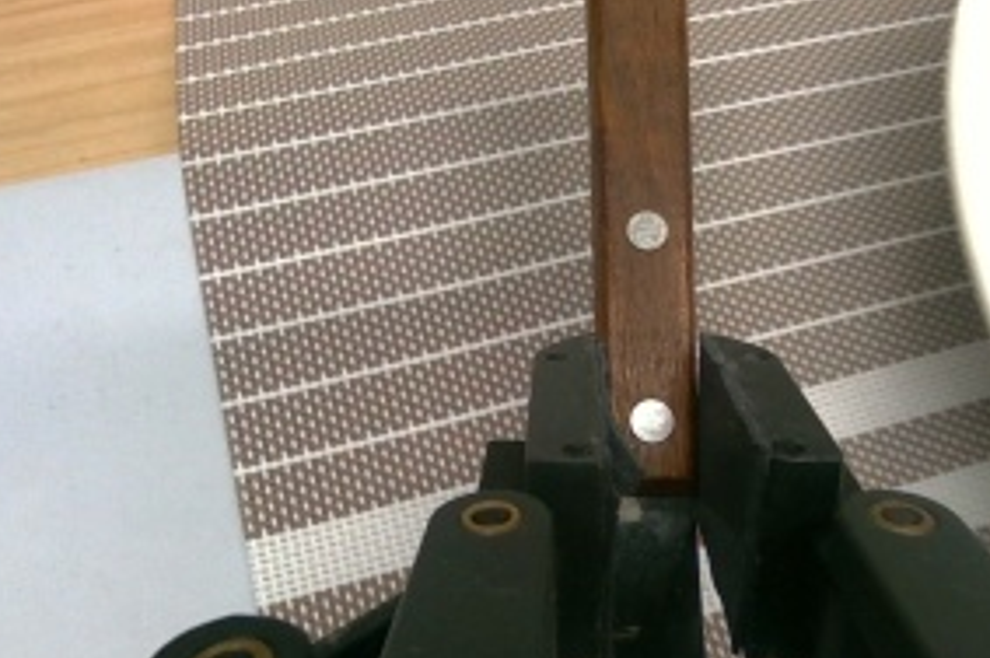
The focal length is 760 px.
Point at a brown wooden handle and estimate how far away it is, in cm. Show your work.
Position in the image: (662, 355)
Edge pixels: (592, 233), (690, 231)
Apparent size = √((690 - 592)² + (233 - 231)²) = 98 px
Real size ≈ 1.3 cm
Distance = focal length · real size / apparent size = 760 · 1.3 / 98 = 10.1 cm
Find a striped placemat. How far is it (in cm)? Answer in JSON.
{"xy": [386, 155], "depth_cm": 15.6}
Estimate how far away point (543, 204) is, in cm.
15.5
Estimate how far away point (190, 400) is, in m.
0.137
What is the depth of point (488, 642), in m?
0.055
